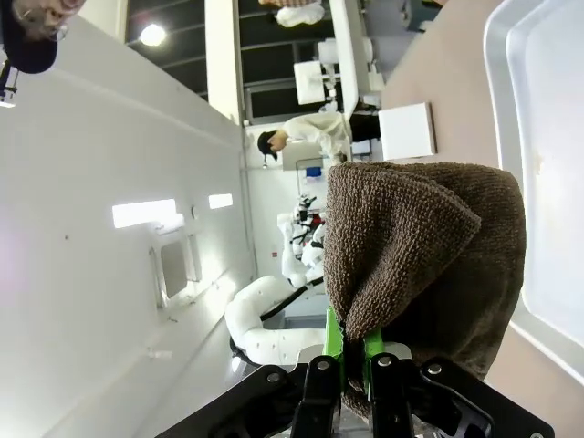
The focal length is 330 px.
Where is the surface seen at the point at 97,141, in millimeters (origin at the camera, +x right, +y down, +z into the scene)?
(-1361, -624, 2067)

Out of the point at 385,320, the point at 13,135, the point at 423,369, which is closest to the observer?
the point at 423,369

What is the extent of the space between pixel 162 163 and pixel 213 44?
356.7 cm

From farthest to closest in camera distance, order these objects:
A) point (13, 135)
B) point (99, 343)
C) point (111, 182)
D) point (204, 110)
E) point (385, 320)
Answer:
point (204, 110), point (111, 182), point (99, 343), point (13, 135), point (385, 320)

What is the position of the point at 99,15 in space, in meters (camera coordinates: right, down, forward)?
(-2.902, -3.286, 3.790)

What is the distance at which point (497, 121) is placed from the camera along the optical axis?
312 mm

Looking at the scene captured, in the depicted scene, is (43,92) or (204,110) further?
(204,110)

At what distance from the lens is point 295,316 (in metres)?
6.12

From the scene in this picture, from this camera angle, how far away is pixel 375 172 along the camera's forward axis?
0.392 feet

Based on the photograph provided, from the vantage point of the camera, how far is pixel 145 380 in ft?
7.36

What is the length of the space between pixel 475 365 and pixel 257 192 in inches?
232.02

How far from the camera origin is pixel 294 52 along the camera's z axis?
564.2cm

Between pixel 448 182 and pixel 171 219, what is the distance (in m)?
3.25

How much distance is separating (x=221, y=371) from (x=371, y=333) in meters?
4.08

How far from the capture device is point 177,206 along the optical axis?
330.4 cm

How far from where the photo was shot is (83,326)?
5.679ft

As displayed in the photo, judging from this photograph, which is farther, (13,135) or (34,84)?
(34,84)

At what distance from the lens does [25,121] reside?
4.501ft

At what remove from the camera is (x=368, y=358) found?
10.4 cm

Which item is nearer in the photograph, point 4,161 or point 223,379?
point 4,161

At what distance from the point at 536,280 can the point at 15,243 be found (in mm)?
1943

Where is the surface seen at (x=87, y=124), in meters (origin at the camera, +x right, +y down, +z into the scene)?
(-1.387, -0.724, 1.946)

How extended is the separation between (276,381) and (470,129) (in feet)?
1.56
